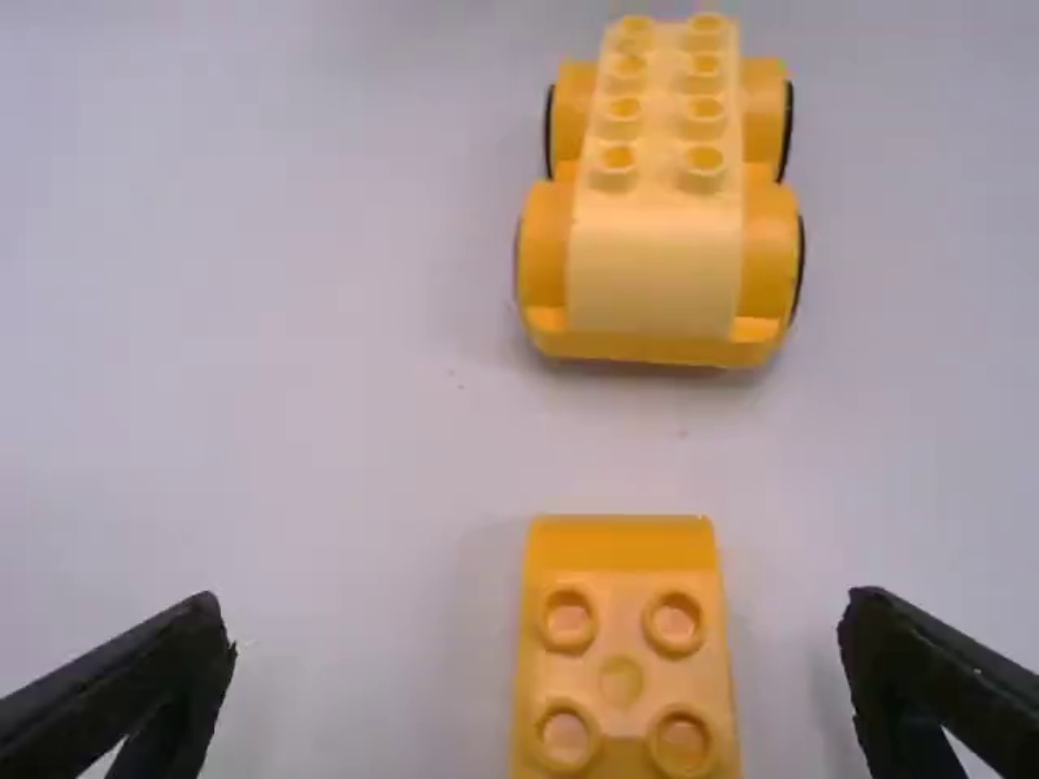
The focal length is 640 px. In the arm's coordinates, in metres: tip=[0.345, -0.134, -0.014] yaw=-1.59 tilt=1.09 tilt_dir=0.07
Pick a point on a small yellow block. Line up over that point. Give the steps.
Small yellow block: at (620, 645)
Spot straight below the gripper: (539, 631)
Gap right in the picture: about 0.012 m
Gap up in the picture: about -0.002 m
Picture right, in the arm's axes = (cos(yaw), sin(yaw)) = (cos(-1.59), sin(-1.59)) = (-0.019, -1.000)
Picture up, in the arm's axes = (-sin(yaw), cos(yaw)) = (1.000, -0.019)
Move = gap right * picture right + gap up * picture up = 0.012 * (-0.019, -1.000) + (-0.002) * (1.000, -0.019) = (-0.002, -0.012) m
Goal = tip + move = (0.345, -0.134) + (-0.002, -0.012) = (0.343, -0.146) m
Distance to move = sqrt((-0.002)^2 + (-0.012)^2) = 0.012 m
Lined up to begin with (within 0.02 m)? 0.012 < 0.02, so yes
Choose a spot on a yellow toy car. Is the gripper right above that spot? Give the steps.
Yellow toy car: at (658, 276)
Spot straight below the gripper: (539, 631)
Gap right in the picture: about 0.026 m
Gap up in the picture: about 0.063 m
Picture right, in the arm's axes = (cos(yaw), sin(yaw)) = (cos(-1.59), sin(-1.59)) = (-0.019, -1.000)
Picture up, in the arm's axes = (-sin(yaw), cos(yaw)) = (1.000, -0.019)
Move = gap right * picture right + gap up * picture up = 0.026 * (-0.019, -1.000) + 0.063 * (1.000, -0.019) = (0.063, -0.027) m
Goal = tip + move = (0.345, -0.134) + (0.063, -0.027) = (0.408, -0.161) m
Distance to move = sqrt(0.063^2 + (-0.027)^2) = 0.069 m
Lined up (within 0.02 m)? 0.069 >= 0.02, so no
